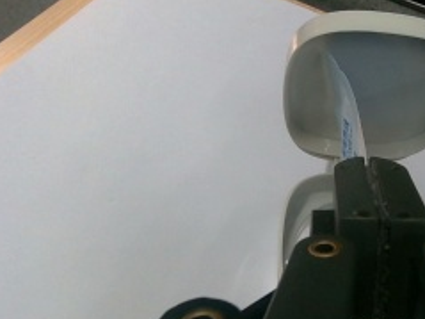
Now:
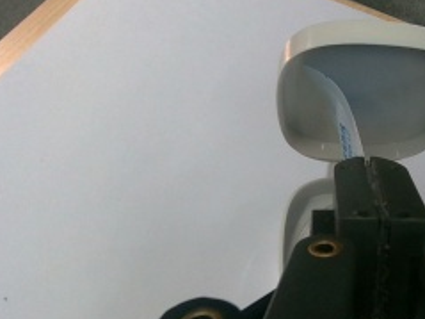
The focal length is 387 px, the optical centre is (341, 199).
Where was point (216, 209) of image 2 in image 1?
[210, 212]
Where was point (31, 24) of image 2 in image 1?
[33, 28]
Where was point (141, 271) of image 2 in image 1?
[130, 272]
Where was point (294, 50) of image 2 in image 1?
[302, 38]
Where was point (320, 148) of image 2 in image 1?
[322, 144]
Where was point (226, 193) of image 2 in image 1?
[221, 197]
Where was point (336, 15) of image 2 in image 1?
hidden
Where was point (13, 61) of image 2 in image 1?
[13, 62]
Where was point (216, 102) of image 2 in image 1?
[214, 109]
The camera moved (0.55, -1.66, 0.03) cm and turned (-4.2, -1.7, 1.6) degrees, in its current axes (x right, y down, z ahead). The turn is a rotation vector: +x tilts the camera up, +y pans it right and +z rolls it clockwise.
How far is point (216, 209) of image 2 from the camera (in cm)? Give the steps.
Same point in image 1: (210, 212)
Lens distortion: small
With the camera's turn undone = (210, 212) rotated by (4.2, 1.7, -1.6) degrees = (223, 187)
Shift in y = 187 - 209 = -22 px
Pixels from centre = 187 - 199 = -12 px
Depth = (focal length · move down - pixels from centre · move ahead) / shift = (387 · (-1.66) - (-12) · 0.03) / (-22) = (-642.42 - (-0.36)) / (-22) = -642.06 / (-22) = 29.2 cm
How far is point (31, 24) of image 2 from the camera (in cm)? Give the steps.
Same point in image 1: (33, 28)
Lens distortion: small
With the camera's turn undone = (33, 28) rotated by (4.2, 1.7, -1.6) degrees = (36, 6)
Shift in y = 6 - 24 = -18 px
Pixels from centre = 6 - 199 = -193 px
Depth = (focal length · move down - pixels from centre · move ahead) / shift = (387 · (-1.66) - (-193) · 0.03) / (-18) = (-642.42 - (-5.79)) / (-18) = -636.63 / (-18) = 35.4 cm
